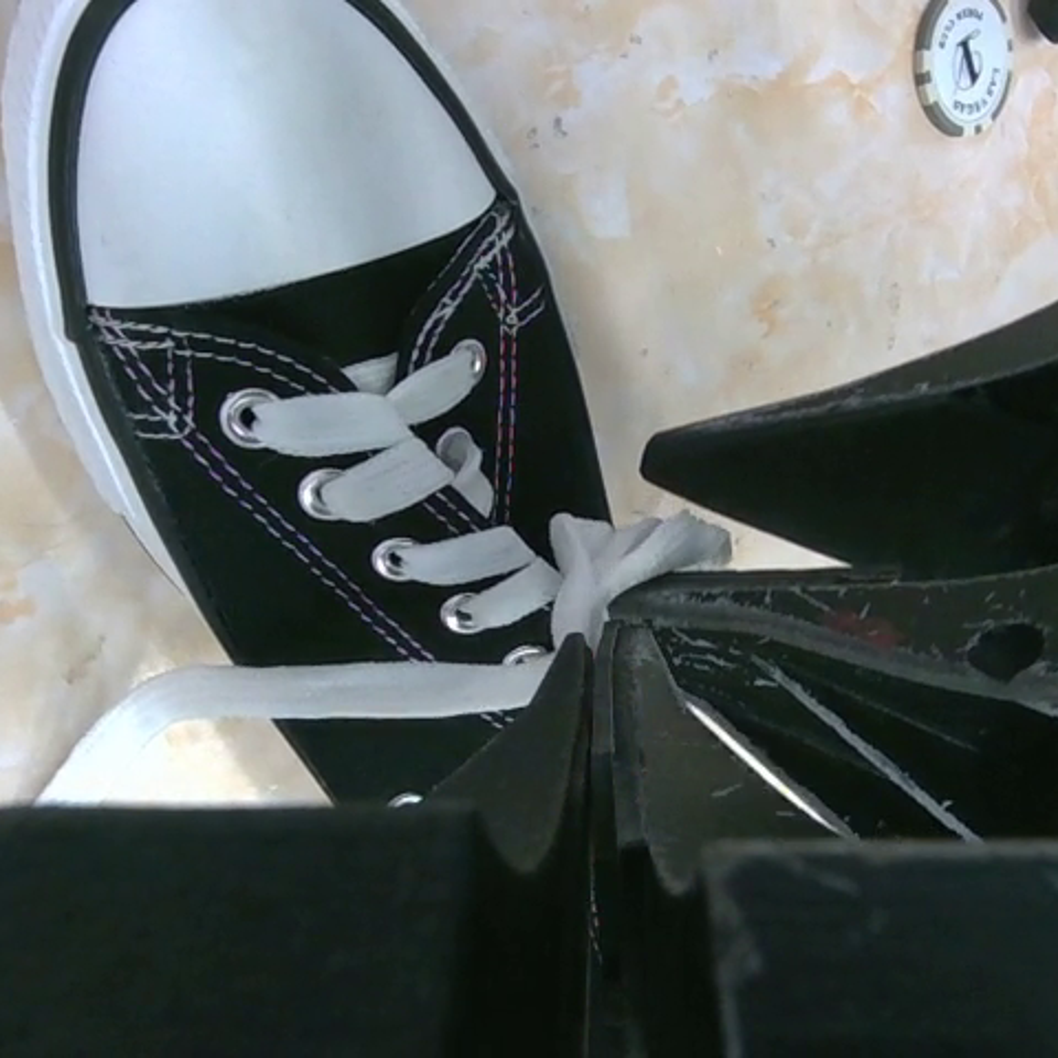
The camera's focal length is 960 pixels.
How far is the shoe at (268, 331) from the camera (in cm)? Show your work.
True size ~ 8.6 cm
Opposite edges: (47, 381), (546, 270)
Apparent size = sqrt((546 - 47)**2 + (381 - 270)**2) = 511 px
Distance from the camera = focal length * true size / apparent size = 960 * 8.6 / 511 = 16.2 cm
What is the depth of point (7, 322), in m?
0.16
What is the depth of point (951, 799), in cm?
14.4
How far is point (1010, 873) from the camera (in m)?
0.03
